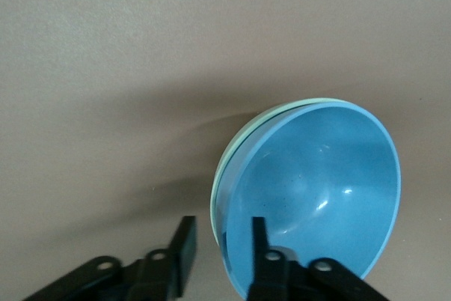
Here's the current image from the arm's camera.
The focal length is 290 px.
Measured in the wrist cam image, the blue bowl at pixel (x=316, y=170)'s vertical distance from the end effector's aim line is 19 millimetres up.
Relative to the camera, the blue bowl at pixel (x=316, y=170) sits at a depth of 234 millimetres.
Horizontally, the blue bowl at pixel (x=316, y=170) is offset from the gripper to the right.
